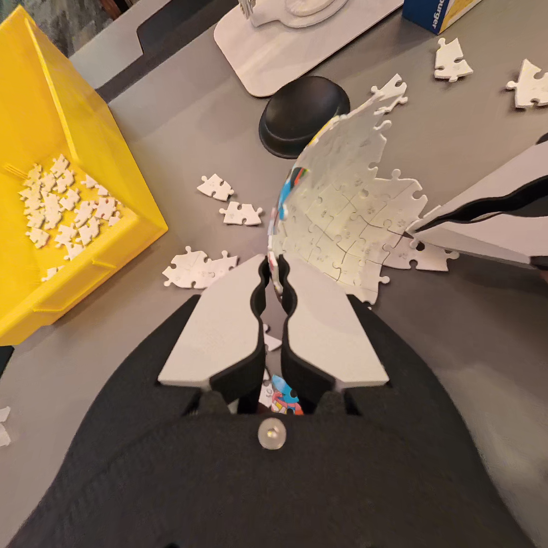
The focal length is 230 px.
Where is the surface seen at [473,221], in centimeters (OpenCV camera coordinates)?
(10.6, -2.8, 12.2)

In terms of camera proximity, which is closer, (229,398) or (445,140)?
(229,398)

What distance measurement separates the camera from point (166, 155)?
27.9 centimetres

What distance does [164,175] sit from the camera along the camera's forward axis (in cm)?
27.2

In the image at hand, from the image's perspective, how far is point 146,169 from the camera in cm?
28.4

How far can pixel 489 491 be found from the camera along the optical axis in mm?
44

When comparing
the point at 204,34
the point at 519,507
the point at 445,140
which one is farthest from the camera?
the point at 204,34

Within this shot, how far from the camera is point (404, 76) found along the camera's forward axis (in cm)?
20.8

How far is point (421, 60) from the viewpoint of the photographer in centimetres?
20.7

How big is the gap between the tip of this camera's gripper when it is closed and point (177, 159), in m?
0.21

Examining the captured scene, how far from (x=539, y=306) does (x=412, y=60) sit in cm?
22.8

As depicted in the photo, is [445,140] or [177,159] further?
[177,159]

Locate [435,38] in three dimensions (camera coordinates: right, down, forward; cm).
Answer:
(14.5, -21.3, 20.7)

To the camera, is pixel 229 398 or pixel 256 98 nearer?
pixel 229 398

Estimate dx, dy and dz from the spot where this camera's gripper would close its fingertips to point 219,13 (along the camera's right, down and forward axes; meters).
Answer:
(-0.074, -0.341, 0.168)

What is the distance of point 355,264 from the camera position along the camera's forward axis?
0.18 metres

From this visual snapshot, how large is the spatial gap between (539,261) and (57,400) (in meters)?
0.40

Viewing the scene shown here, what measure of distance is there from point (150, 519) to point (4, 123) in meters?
0.49

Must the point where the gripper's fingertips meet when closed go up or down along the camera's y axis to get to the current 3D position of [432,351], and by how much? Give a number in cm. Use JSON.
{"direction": "down", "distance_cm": 6.2}

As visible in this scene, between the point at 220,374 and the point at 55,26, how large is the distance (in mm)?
3658

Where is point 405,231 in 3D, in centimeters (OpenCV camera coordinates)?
(9.7, -3.1, 17.0)

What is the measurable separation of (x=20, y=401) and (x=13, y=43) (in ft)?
1.34

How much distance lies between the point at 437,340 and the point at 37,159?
55.2 centimetres

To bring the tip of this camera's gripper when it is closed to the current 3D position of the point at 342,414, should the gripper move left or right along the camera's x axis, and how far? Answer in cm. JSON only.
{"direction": "right", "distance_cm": 1.6}

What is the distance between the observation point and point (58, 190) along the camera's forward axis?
1.044 feet

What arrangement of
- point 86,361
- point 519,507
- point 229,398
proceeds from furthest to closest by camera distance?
point 86,361, point 519,507, point 229,398

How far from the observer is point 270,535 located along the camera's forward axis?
1.45 inches
